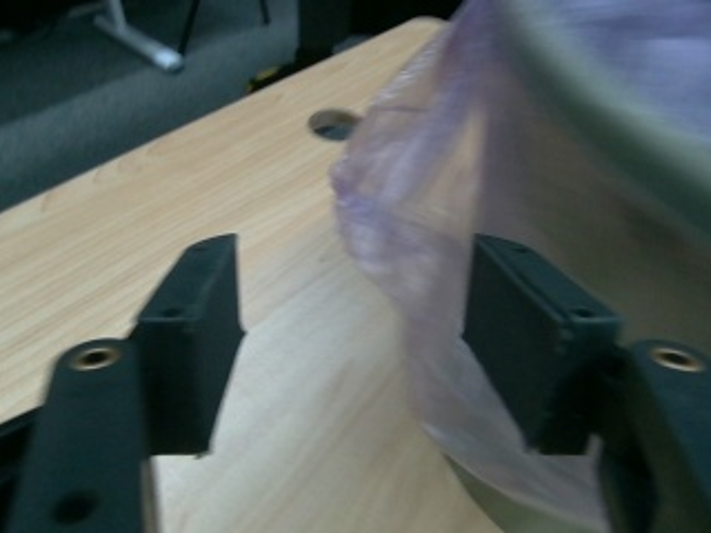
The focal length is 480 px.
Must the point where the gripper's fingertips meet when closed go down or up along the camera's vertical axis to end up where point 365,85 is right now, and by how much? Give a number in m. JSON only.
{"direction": "up", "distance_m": 0.178}

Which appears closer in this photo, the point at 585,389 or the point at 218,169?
the point at 585,389

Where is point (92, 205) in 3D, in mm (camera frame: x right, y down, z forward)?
(-187, -43, 327)

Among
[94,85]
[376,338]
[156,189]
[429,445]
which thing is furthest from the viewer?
[94,85]

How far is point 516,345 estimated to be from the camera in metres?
0.091

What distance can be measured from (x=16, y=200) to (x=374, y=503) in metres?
1.342

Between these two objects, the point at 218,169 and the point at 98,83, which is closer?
the point at 218,169

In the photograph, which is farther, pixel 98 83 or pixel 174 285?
pixel 98 83

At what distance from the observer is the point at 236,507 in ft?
0.707

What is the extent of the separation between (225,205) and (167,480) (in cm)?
19.0

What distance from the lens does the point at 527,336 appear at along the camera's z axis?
8.6 cm

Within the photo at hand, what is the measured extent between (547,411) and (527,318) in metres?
0.016

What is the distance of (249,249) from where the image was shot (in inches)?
12.48

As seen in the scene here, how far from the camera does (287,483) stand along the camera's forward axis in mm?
225

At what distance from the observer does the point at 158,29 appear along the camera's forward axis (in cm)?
180.5

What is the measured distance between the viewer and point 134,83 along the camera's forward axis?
1579 mm

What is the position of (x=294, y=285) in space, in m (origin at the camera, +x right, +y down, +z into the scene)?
(-0.039, 0.012, 0.301)

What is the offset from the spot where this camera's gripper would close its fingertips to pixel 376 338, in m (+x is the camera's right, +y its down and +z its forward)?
(0.011, 0.040, 0.171)

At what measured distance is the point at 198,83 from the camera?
1.612m

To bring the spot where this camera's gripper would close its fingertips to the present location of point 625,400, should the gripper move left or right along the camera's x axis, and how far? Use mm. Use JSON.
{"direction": "right", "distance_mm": 38}

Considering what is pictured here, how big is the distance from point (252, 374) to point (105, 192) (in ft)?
0.612

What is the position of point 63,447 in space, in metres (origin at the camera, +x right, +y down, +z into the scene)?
(-0.032, 0.020, 0.050)

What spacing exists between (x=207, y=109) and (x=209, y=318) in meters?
1.602

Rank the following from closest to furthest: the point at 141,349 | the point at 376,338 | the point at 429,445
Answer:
the point at 141,349 < the point at 429,445 < the point at 376,338

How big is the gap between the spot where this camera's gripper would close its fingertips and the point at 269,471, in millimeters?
156

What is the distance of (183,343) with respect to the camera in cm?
7.2

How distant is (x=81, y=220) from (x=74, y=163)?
1180mm
